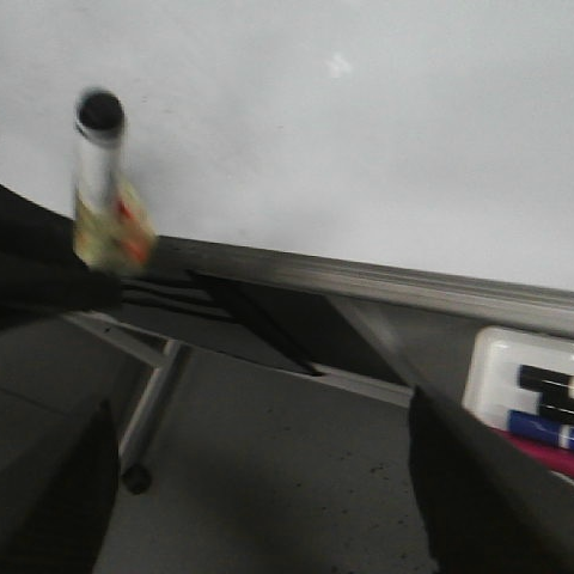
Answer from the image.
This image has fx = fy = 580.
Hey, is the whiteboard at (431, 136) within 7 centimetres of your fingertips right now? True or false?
False.
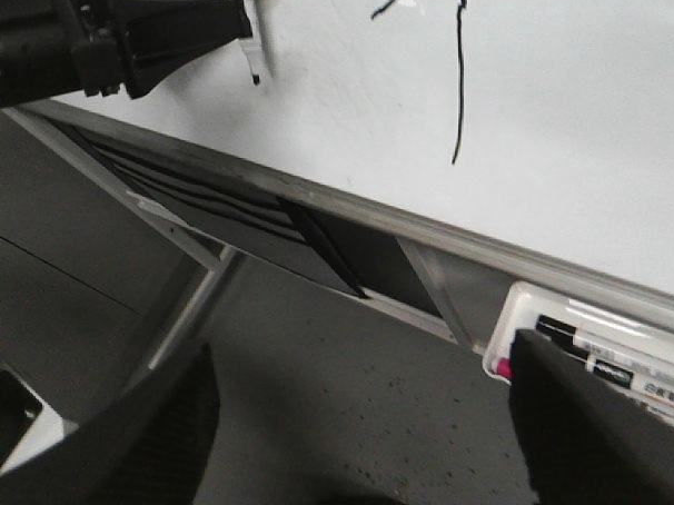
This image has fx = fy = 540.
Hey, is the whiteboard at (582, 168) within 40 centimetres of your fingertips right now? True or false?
True.
